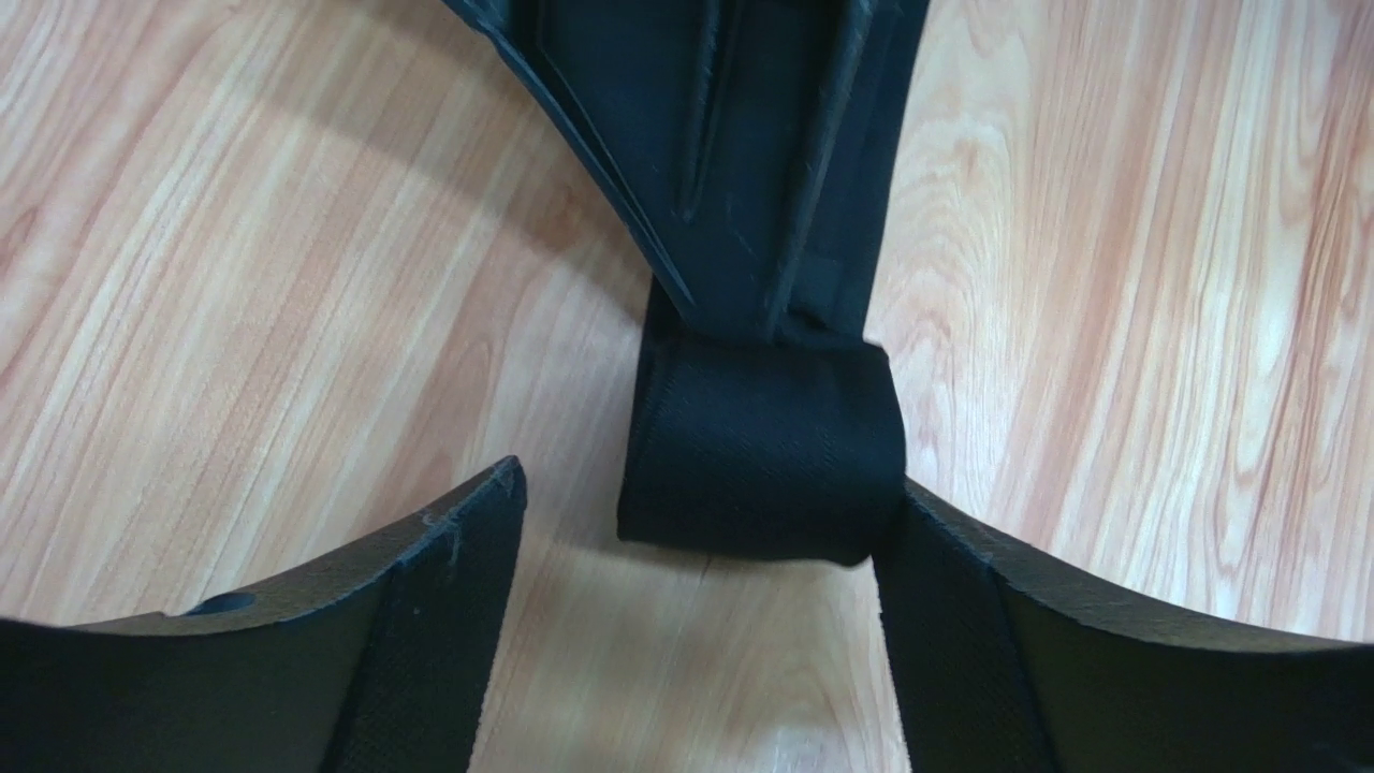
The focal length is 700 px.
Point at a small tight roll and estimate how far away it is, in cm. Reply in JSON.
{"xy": [759, 452], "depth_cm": 12.8}
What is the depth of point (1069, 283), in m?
0.181
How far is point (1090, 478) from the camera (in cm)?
17.3
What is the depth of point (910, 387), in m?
0.170
